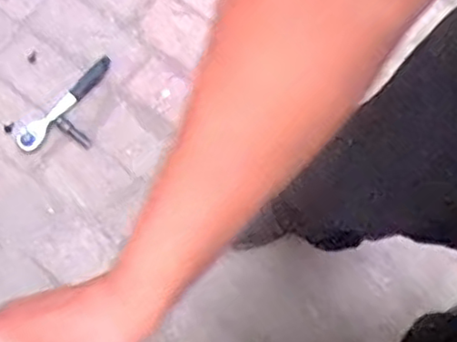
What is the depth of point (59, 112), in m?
1.223
